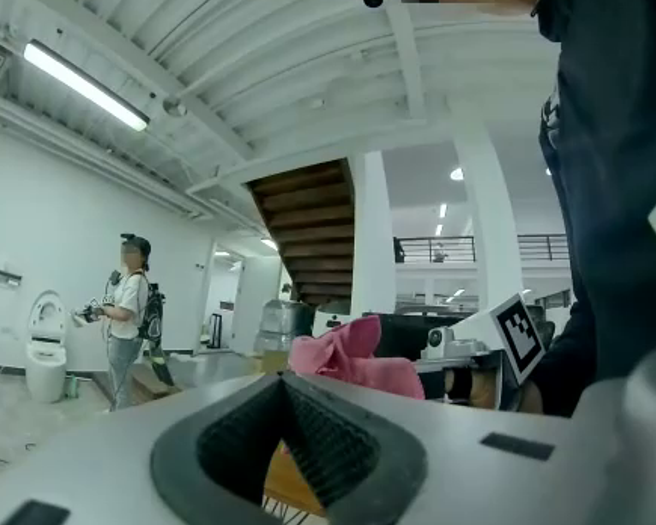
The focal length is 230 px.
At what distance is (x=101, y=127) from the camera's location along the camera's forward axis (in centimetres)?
157.9

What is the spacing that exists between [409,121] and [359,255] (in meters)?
1.190

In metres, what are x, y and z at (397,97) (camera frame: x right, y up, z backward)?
(0.650, 1.393, -1.718)

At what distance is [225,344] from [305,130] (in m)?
4.032

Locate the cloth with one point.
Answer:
[350, 350]

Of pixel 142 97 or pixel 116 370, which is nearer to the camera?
pixel 116 370

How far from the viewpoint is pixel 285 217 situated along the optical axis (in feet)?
10.201

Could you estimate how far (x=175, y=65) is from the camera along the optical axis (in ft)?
3.997

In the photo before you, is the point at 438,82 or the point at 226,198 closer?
the point at 438,82

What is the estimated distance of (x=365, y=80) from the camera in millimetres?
1573

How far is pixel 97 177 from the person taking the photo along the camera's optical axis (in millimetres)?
1820

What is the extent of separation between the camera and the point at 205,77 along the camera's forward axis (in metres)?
1.209

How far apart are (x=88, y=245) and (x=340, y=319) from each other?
3149mm

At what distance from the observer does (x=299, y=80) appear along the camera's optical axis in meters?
1.557

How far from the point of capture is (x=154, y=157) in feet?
7.476

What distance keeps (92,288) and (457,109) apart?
4.205m

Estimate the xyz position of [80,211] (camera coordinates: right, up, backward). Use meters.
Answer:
(-2.860, 0.618, -1.666)

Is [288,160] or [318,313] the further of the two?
[318,313]
